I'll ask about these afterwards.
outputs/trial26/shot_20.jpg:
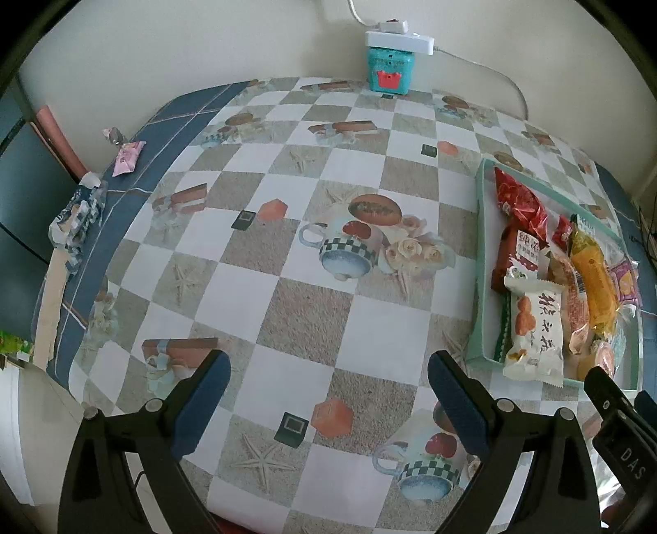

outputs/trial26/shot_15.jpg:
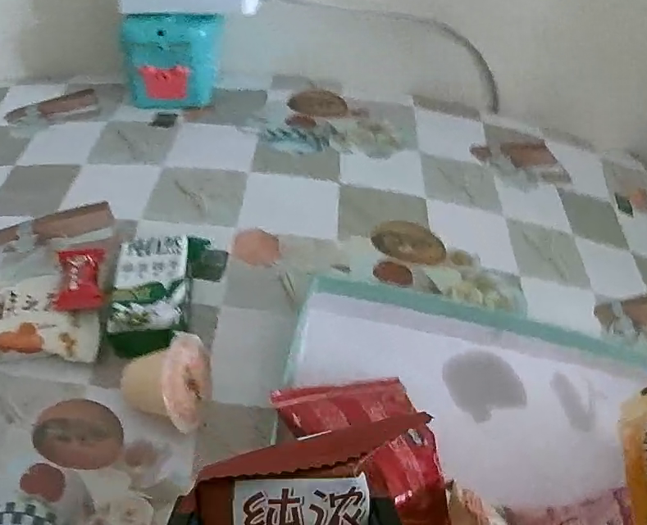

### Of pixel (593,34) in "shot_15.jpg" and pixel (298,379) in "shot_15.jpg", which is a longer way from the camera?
pixel (593,34) in "shot_15.jpg"

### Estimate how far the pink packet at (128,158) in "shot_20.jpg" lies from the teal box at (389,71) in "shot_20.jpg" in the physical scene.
19 inches

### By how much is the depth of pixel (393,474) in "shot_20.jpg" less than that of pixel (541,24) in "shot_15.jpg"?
11 inches

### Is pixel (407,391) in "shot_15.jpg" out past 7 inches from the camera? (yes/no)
yes

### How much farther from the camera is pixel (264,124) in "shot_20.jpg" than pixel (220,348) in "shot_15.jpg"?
2 inches

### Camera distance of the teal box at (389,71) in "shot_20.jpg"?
12 inches

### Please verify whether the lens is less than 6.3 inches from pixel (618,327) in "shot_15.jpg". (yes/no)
no

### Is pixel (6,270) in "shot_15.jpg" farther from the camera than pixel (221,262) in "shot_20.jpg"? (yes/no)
yes

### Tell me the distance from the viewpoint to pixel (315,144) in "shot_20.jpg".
11 inches

